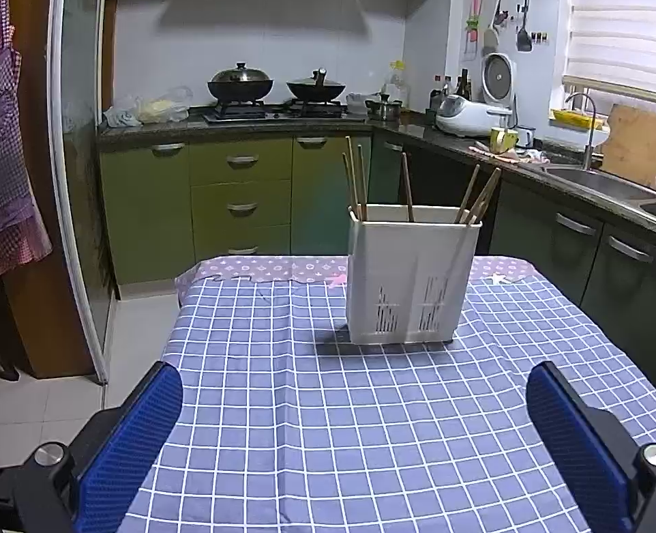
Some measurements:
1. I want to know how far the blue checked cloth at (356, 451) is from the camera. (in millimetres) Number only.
355
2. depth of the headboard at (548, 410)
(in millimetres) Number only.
no headboard in this image
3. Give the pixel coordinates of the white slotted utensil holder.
(412, 274)
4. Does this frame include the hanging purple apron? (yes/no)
yes
